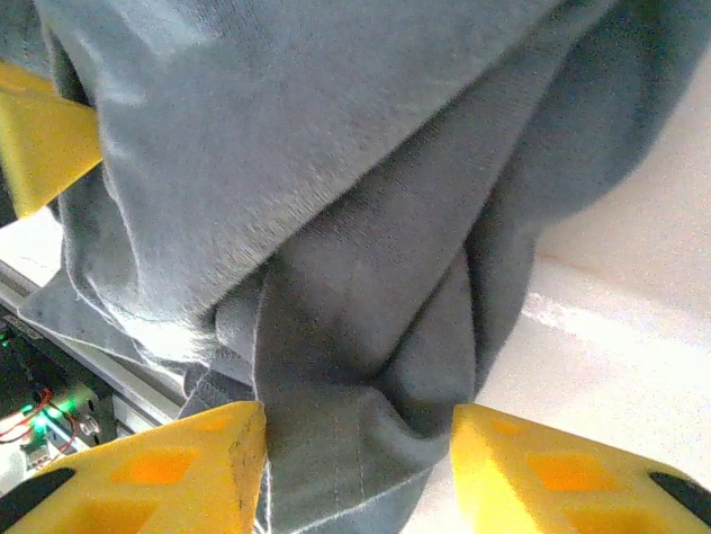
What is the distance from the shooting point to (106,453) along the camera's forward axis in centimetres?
6.9

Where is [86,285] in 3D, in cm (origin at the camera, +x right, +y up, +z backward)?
(-11.1, -0.8, -17.9)

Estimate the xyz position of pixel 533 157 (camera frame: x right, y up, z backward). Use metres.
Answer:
(0.041, 0.026, -0.103)

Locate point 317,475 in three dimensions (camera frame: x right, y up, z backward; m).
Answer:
(-0.009, -0.048, -0.101)

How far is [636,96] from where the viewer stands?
9.5 centimetres

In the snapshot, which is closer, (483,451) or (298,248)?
(483,451)

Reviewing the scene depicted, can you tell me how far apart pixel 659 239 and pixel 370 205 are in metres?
0.07

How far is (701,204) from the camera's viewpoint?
101 millimetres

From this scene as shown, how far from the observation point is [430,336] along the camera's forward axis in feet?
0.36

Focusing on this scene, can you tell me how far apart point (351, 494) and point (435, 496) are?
0.292 ft

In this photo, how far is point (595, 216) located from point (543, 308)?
30 millimetres

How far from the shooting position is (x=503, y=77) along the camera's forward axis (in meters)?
0.09

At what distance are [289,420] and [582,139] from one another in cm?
9.2

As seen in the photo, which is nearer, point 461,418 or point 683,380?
point 461,418

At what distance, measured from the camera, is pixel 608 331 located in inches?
4.77

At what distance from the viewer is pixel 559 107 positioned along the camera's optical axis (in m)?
0.10

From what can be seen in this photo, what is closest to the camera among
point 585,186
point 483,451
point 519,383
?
point 483,451

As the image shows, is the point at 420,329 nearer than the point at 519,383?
Yes

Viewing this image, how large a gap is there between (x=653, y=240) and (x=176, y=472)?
0.383ft

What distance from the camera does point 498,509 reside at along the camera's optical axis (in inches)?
2.61

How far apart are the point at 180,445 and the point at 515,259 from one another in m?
0.09

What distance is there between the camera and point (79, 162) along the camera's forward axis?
0.445ft

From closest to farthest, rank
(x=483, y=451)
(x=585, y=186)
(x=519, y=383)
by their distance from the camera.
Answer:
(x=483, y=451) < (x=585, y=186) < (x=519, y=383)
